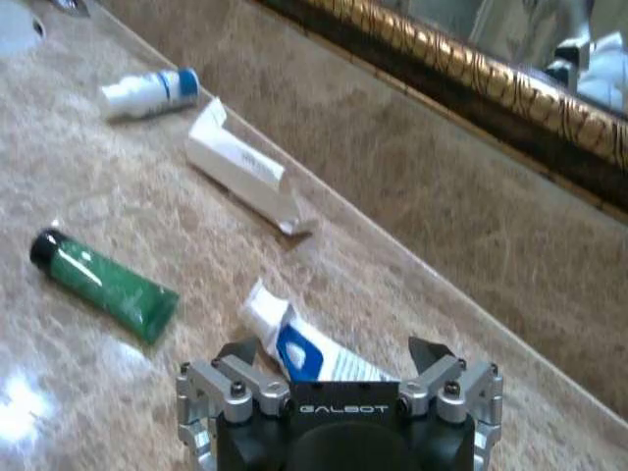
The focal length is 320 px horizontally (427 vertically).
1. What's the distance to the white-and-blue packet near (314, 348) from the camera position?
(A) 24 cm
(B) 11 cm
A
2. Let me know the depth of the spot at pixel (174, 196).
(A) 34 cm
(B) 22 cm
A
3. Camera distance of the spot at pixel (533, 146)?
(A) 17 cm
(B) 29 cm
B
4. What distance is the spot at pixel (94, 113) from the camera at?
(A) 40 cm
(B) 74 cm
A
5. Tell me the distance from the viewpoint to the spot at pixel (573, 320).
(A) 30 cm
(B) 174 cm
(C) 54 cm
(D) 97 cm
A
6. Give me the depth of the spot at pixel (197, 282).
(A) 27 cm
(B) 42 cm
A
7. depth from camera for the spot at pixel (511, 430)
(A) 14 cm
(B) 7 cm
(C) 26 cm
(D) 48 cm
C
